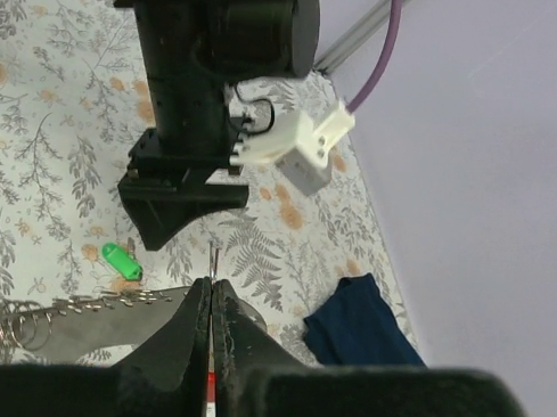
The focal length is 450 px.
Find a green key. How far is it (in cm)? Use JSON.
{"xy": [122, 261], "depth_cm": 48.2}
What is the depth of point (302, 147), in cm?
31.6
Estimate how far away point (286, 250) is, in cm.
65.3
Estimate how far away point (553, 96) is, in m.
0.644
